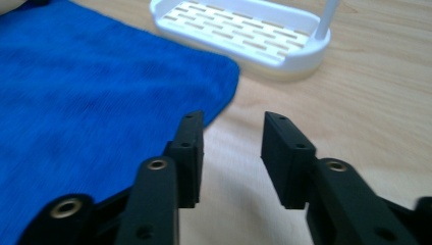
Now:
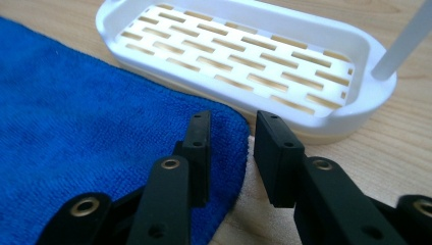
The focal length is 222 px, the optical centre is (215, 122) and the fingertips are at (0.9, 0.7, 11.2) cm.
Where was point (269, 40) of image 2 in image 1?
[259, 23]
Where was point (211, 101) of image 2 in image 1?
[217, 55]
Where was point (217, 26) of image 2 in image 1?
[227, 14]
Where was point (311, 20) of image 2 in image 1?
[285, 9]
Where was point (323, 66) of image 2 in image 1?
[291, 38]
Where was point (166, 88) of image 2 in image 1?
[189, 48]
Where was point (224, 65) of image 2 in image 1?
[228, 35]
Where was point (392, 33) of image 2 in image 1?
[349, 25]
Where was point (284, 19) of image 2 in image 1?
[269, 9]
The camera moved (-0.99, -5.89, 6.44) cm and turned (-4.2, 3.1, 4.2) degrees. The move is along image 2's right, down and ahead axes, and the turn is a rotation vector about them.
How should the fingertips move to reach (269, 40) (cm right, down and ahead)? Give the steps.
In image 1: (259, 23)
Lens distortion: small
With the camera's turn undone = (259, 23) rotated by (4.2, -3.1, -4.2) degrees = (240, 1)
Parallax in y = 1 − 40 = -39 px
Pixels from centre = 1 − 122 = -121 px
Depth = (focal length × move down − pixels from centre × move ahead) / parallax = (222 × (-5.89) − (-121) × 6.44) / (-39) = (-1307.58 − (-779.24)) / (-39) = -528.34 / (-39) = 13.5 cm
Right of the camera = (x − centre x) × depth / focal length = (269 − 215) × 13.5 / 222 = 3.3 cm
Down from the camera = (y − centre y) × depth / focal length = (40 − 122) × 13.5 / 222 = -5.0 cm
From the fingertips = (right, down, depth) − fingertips = (3.3, -5.0, 13.5) − (0.9, 0.7, 11.2) = (2.4, -5.7, 2.3) cm
Between the fingers? no
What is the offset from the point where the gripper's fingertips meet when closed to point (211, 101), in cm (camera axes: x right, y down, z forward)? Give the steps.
In image 1: (217, 55)
Lens distortion: small
With the camera's turn undone = (217, 55) rotated by (4.2, -3.1, -4.2) degrees = (199, 37)
Parallax in y = 37 − 101 = -64 px
Pixels from centre = 37 − 122 = -85 px
Depth = (focal length × move down − pixels from centre × move ahead) / parallax = (222 × (-5.89) − (-85) × 6.44) / (-64) = (-1307.58 − (-547.4)) / (-64) = -760.18 / (-64) = 11.9 cm
Right of the camera = (x − centre x) × depth / focal length = (211 − 215) × 11.9 / 222 = -0.2 cm
Down from the camera = (y − centre y) × depth / focal length = (101 − 122) × 11.9 / 222 = -1.1 cm
From the fingertips = (right, down, depth) − fingertips = (-0.2, -1.1, 11.9) − (0.9, 0.7, 11.2) = (-1.1, -1.8, 0.7) cm
Between the fingers? maybe
